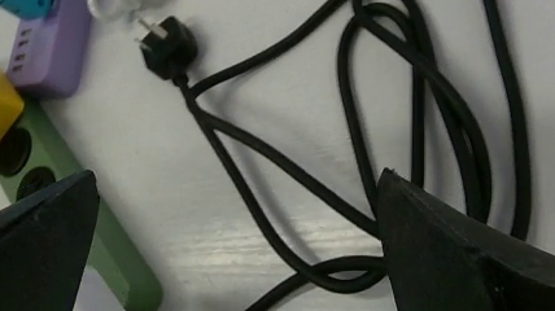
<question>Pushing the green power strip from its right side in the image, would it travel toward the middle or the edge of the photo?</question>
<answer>the edge</answer>
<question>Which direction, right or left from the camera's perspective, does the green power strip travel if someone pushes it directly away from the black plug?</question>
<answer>left</answer>
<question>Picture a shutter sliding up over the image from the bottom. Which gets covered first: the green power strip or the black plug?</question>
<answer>the green power strip</answer>
